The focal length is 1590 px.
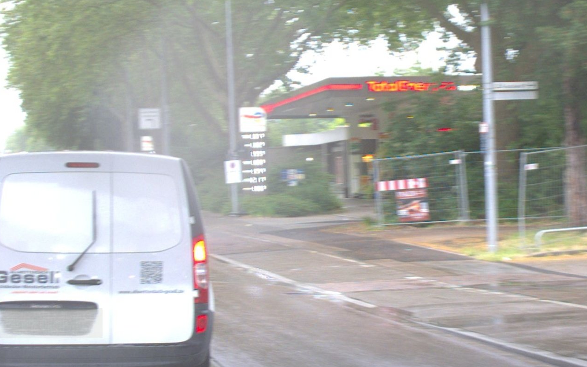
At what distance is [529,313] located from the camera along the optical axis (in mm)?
19212

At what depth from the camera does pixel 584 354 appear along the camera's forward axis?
14.3 m

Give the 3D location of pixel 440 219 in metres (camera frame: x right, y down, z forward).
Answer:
(3.93, 0.95, 42.48)

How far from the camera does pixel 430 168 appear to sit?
4357 centimetres

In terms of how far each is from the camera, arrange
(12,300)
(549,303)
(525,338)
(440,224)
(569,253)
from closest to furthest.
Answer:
1. (12,300)
2. (525,338)
3. (549,303)
4. (569,253)
5. (440,224)

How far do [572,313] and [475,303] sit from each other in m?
2.62

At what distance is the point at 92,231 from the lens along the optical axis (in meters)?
10.4

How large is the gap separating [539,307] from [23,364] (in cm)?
1053

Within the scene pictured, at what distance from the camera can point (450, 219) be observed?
43.1m

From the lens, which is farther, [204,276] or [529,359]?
[529,359]

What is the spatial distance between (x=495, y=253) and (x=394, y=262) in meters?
2.25

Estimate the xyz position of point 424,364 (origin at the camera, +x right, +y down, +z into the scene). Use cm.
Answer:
(116, 160, 1406)

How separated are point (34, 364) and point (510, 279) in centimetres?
1676

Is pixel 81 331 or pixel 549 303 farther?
pixel 549 303

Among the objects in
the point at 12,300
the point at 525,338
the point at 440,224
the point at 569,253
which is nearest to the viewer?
the point at 12,300

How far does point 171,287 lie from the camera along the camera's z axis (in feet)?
34.2

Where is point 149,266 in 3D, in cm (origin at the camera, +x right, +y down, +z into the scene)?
(-94, 53, 1039)

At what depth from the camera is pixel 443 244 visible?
3558 cm

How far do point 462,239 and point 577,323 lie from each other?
19.3 metres

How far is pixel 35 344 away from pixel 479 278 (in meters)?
16.7

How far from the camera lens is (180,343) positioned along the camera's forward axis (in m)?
10.4

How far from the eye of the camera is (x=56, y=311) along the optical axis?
10328 mm

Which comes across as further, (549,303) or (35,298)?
(549,303)
